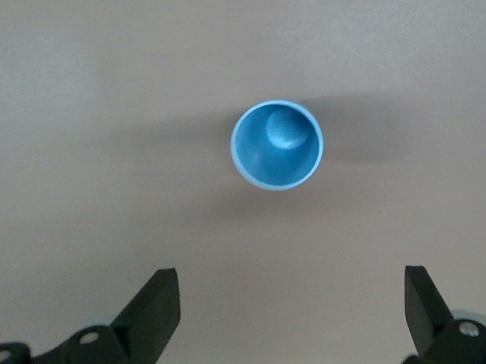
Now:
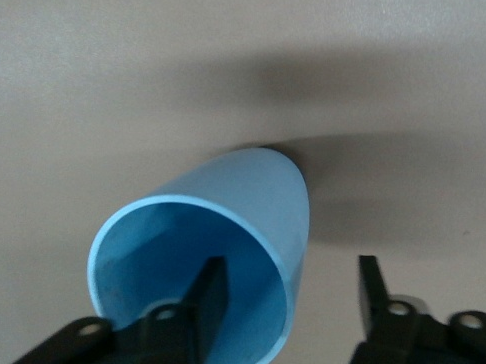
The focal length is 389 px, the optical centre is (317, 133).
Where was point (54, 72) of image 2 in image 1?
[168, 67]
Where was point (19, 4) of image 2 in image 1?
[151, 29]
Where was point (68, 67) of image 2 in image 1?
[177, 64]
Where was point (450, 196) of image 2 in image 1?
[389, 126]
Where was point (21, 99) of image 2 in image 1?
[145, 83]
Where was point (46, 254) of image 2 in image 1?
[151, 180]
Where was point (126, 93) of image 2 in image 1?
[211, 77]
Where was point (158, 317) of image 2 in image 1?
on the gripper
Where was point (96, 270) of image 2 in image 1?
[235, 141]
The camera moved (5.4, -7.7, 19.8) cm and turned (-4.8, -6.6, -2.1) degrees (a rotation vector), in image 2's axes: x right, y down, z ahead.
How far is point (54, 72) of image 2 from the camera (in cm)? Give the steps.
Same point in image 1: (168, 67)
Lens distortion: small
With the camera's turn undone = (168, 67) rotated by (4.8, 6.6, 2.1) degrees = (218, 31)
Disparity in x = 218 - 54 = 164 px
Pixels from centre = 218 - 317 = -99 px
Depth = (focal length * move right - pixels from centre * move ahead) / disparity = (389 * 5.4 - (-99) * 19.8) / 164 = (2100.6 - (-1960.2)) / 164 = 4060.8 / 164 = 24.8 cm
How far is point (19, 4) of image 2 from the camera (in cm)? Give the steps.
Same point in image 1: (151, 29)
Lens distortion: small
With the camera's turn undone = (151, 29) rotated by (4.8, 6.6, 2.1) degrees = (203, -7)
Disparity in x = 203 - 19 = 184 px
Pixels from centre = 203 - 317 = -114 px
Depth = (focal length * move right - pixels from centre * move ahead) / disparity = (389 * 5.4 - (-114) * 19.8) / 184 = (2100.6 - (-2257.2)) / 184 = 4357.8 / 184 = 23.7 cm
